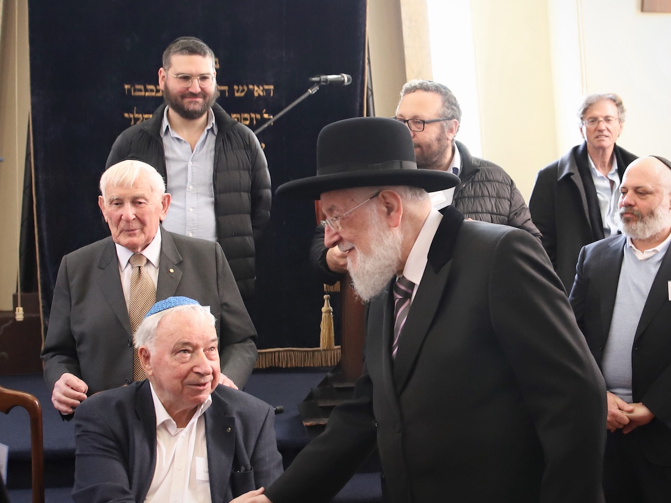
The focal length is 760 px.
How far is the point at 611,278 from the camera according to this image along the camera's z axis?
301cm

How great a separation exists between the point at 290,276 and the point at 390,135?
3.14m

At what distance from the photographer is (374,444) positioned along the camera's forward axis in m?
2.06

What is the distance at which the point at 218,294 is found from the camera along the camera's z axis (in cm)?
291

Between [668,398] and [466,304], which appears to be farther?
[668,398]

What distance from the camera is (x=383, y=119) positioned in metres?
1.94

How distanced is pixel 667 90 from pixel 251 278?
2783 millimetres

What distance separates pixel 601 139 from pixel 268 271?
2270 millimetres

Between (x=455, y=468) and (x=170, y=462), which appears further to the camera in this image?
(x=170, y=462)

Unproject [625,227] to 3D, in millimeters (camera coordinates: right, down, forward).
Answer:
(1158, -95, 3023)

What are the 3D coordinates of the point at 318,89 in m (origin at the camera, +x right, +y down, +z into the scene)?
(-0.11, -1.03, 4.87)

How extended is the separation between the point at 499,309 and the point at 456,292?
0.41ft

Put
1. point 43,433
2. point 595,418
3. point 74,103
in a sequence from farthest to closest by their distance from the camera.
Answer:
point 74,103 → point 43,433 → point 595,418

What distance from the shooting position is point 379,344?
1.92 meters

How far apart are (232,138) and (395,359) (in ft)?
6.99

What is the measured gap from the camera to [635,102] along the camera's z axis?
454cm

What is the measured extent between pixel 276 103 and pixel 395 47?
101 centimetres

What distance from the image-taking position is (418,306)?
5.88 ft

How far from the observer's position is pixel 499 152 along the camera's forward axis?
16.3ft

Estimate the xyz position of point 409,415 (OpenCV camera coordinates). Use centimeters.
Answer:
(17, 38, 176)

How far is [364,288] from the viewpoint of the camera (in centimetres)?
194

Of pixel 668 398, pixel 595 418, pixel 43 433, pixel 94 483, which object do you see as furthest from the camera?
pixel 43 433
